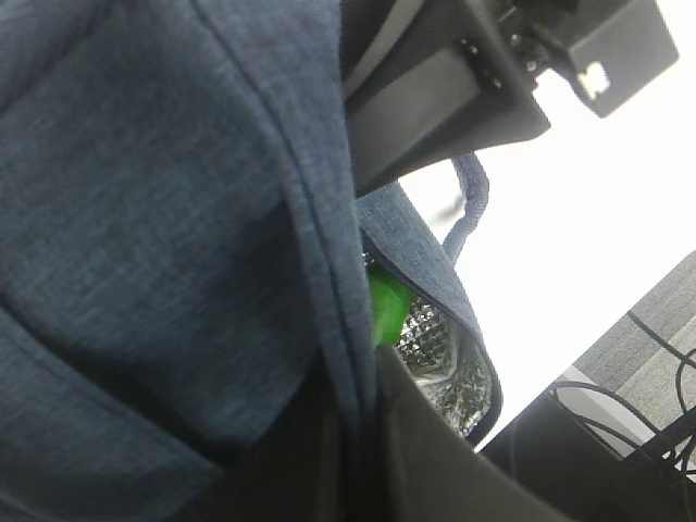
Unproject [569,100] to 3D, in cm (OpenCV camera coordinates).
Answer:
(14.6, -9.4, 35.6)

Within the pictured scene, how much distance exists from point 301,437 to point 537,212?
307 mm

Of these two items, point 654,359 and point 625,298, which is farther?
point 654,359

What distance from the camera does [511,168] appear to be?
0.346 m

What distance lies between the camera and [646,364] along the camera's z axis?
135.9 centimetres

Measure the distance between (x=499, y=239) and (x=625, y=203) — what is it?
0.104 metres

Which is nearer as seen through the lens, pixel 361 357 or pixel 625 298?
pixel 361 357

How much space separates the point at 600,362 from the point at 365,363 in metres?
1.396

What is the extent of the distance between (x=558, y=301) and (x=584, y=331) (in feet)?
0.104

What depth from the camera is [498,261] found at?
34.8cm

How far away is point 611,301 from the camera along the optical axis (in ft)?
1.244

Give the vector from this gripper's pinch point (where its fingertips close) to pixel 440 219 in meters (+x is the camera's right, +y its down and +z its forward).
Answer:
(0.056, -0.047, 0.214)

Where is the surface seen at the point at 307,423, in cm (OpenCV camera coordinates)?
(-0.7, 2.9, 8.6)

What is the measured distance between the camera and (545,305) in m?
0.361

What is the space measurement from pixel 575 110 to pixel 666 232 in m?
0.117

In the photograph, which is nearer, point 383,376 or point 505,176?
point 383,376

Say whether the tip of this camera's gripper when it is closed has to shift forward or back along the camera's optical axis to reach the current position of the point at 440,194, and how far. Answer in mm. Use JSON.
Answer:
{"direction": "forward", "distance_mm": 211}

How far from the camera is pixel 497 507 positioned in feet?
0.210

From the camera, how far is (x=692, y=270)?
58.10 inches

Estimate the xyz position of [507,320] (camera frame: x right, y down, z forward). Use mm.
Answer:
(105, 50, 353)

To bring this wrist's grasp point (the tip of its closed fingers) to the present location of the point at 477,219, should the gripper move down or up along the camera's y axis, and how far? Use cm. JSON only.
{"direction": "up", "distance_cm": 4.7}

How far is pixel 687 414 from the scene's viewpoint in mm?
549

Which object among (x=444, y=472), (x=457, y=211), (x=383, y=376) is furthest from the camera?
(x=457, y=211)

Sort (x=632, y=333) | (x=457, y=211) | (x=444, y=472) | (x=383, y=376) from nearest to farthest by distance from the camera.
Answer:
(x=444, y=472) < (x=383, y=376) < (x=457, y=211) < (x=632, y=333)

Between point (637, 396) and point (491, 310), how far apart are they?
1.239 metres

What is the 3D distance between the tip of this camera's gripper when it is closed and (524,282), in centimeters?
26.1

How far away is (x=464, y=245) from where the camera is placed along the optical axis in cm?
33.9
